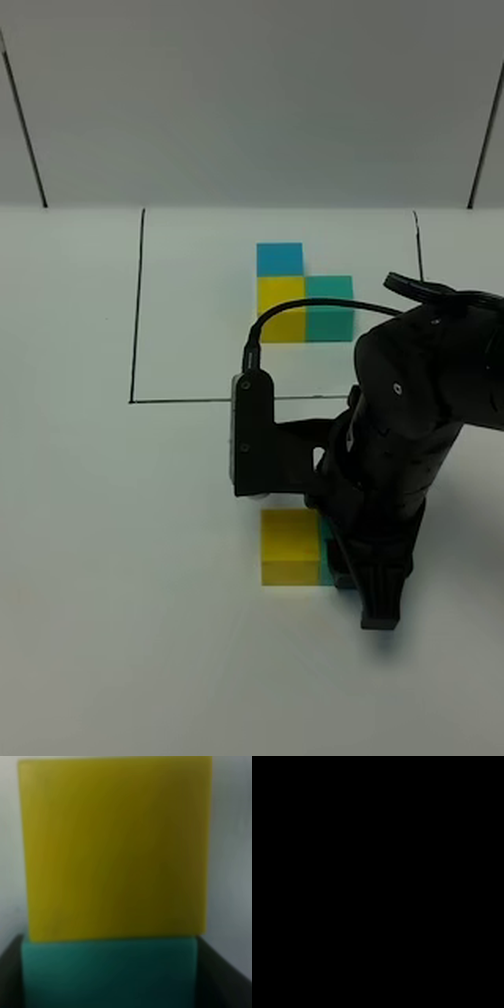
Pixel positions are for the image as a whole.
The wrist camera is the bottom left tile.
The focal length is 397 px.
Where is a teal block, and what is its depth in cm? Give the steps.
Pixel: (108, 965)
Opposite edges: (22, 972), (196, 972)
Size in pixels = 196 - 22 = 174 px
Real size ~ 4.5 cm
Depth = focal length * real size / size in pixels = 397 * 4.5 / 174 = 10.3 cm
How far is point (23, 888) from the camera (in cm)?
12.4
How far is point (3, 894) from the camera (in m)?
0.124
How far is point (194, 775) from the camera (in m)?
0.093
